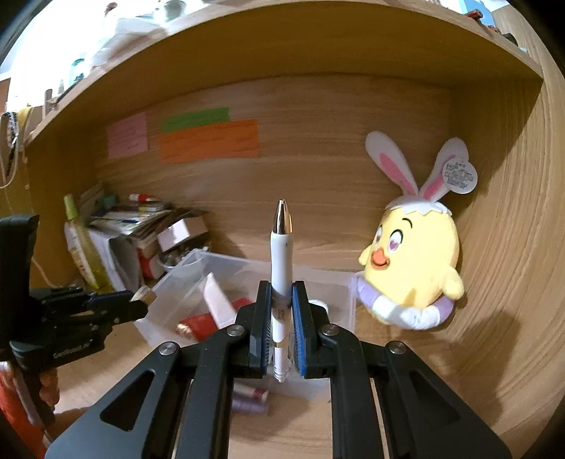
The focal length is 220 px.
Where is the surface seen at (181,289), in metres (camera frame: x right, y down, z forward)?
(-0.152, 0.088, 0.312)

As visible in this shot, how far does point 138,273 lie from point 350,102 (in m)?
0.478

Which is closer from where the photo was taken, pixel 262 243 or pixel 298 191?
pixel 298 191

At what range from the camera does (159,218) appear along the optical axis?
376mm

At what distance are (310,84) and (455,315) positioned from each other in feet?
1.333

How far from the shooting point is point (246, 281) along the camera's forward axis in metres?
0.341

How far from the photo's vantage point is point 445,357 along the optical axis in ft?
0.660

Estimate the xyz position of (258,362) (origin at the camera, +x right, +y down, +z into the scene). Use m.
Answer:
(-0.007, 0.043, 0.064)

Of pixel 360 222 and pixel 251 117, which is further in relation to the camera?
pixel 360 222

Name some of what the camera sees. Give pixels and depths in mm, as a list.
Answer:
- white pen (280, 268): 106 mm

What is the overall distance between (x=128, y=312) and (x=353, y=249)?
1.184 ft

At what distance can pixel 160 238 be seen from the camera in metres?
0.363

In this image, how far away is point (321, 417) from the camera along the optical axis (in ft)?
0.561

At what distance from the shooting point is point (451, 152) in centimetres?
21.6

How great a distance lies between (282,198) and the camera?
370 millimetres

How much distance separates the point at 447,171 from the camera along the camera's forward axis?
21.6cm

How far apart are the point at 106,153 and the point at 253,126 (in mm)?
393
